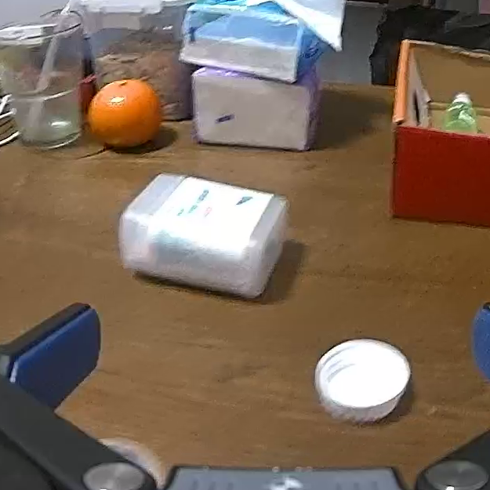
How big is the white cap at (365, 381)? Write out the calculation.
Actual size: about 4.5 cm
Edges: (313, 381), (411, 381)
Size in pixels = 411 - 313 = 98 px
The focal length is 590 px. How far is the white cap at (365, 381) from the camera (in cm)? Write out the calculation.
Depth = focal length * actual size / size in pixels = 590 * 4.5 / 98 = 27.1 cm
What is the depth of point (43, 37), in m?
0.47
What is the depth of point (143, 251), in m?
0.32
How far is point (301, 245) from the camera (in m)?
0.38
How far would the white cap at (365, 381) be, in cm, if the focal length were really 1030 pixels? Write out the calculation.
Depth = focal length * actual size / size in pixels = 1030 * 4.5 / 98 = 47.3 cm
